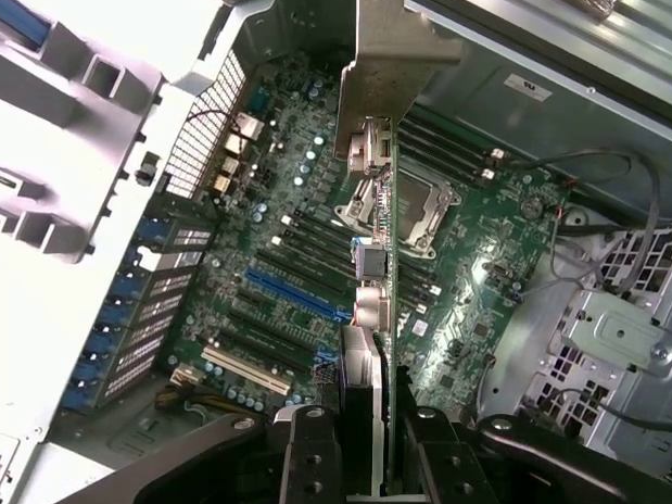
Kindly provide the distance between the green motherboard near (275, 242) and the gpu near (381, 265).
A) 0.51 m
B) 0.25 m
B) 0.25 m
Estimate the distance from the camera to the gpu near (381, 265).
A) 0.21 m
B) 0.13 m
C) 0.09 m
B) 0.13 m
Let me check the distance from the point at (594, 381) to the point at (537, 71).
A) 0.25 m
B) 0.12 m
A) 0.25 m
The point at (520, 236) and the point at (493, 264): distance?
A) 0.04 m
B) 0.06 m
A) 0.04 m
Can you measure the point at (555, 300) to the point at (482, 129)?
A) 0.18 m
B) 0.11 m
A) 0.18 m
